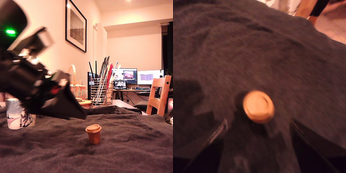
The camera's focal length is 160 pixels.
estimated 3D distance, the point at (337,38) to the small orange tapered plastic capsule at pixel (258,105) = 1685 millimeters
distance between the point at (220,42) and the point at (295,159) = 188 millimeters
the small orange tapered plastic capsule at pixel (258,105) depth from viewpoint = 166 millimeters
